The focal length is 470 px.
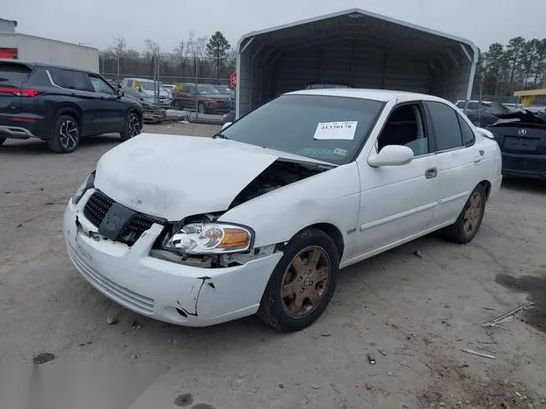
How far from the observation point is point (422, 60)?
15705mm

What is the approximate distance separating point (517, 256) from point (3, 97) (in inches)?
348

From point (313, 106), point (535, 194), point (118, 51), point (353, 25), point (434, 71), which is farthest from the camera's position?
point (118, 51)

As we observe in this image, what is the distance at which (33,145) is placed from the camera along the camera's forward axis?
10.7 metres

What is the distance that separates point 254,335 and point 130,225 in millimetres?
1121

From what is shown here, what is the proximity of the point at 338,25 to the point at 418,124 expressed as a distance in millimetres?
9514

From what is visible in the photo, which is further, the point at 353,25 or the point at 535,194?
the point at 353,25

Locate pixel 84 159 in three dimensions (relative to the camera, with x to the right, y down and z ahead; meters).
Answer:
(-3.77, -0.91, 9.40)

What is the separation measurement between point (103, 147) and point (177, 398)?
9.44m

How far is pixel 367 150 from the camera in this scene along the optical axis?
370 cm

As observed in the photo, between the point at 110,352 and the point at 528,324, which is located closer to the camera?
the point at 110,352

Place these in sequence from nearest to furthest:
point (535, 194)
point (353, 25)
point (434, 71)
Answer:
1. point (535, 194)
2. point (353, 25)
3. point (434, 71)

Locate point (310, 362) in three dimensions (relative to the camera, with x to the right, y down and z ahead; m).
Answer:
(0.24, 1.00, 2.96)

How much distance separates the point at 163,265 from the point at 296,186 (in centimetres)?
101

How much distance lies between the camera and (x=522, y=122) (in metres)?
8.53

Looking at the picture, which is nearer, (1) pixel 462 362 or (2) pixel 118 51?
(1) pixel 462 362

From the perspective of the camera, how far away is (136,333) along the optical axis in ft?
10.4

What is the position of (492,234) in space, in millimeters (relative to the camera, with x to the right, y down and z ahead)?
(2777, 383, 5968)

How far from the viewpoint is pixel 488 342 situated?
11.0 ft

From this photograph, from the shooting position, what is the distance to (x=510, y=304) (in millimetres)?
3990

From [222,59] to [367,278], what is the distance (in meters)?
27.2

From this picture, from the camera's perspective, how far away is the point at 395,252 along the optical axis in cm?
502

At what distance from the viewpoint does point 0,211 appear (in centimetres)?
562
